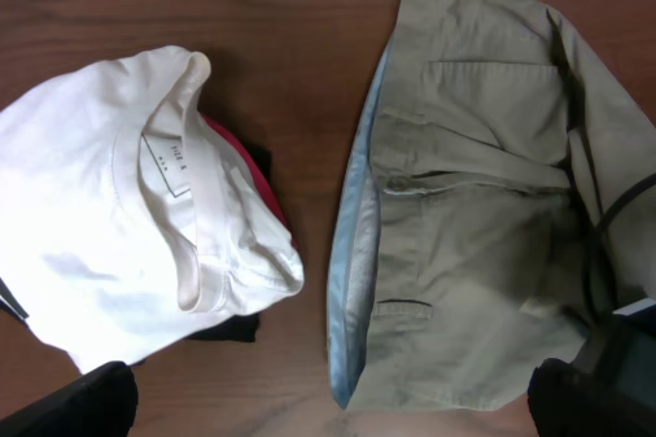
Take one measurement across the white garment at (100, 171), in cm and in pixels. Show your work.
True size ≈ 20.2 cm
Edge pixels: (60, 76), (171, 342)
Size in pixels = √((171 − 60)² + (342 − 76)²) = 288 px
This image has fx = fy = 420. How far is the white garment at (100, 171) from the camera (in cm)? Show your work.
Distance from the camera = focal length × true size / size in pixels = 420 × 20.2 / 288 = 29.5 cm
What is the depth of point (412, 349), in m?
0.397
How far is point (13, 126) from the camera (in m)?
0.274
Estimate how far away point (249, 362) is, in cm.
39.6
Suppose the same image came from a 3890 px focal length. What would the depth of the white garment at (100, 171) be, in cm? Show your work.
Distance from the camera = focal length × true size / size in pixels = 3890 × 20.2 / 288 = 272.8 cm
